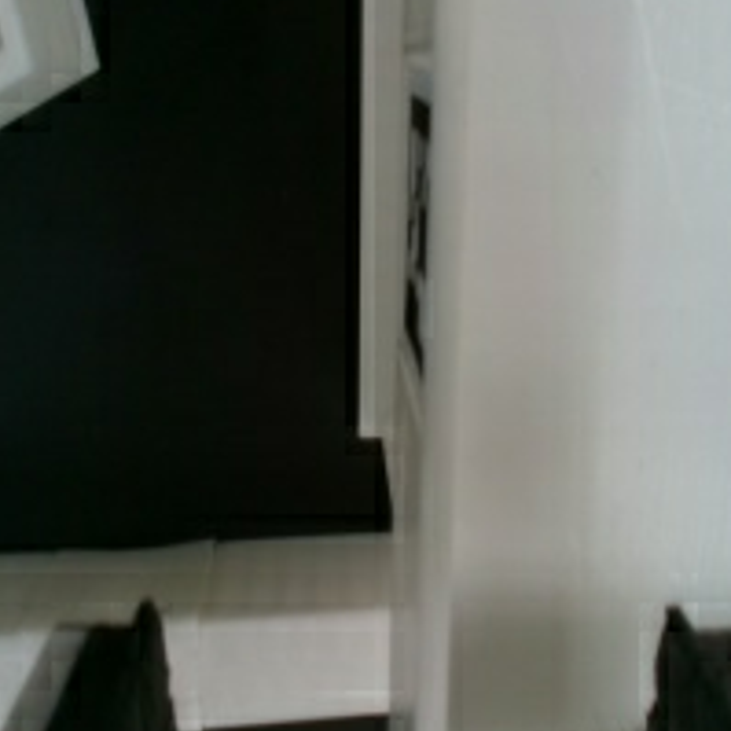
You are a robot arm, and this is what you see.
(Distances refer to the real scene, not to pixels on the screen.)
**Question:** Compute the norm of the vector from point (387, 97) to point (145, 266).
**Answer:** Best guess: 0.082 m.

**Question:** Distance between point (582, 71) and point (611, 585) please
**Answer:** Roughly 0.051 m in a straight line.

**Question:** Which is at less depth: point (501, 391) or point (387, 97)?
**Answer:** I'd say point (501, 391).

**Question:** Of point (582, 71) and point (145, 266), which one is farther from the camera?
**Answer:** Point (145, 266) is further.

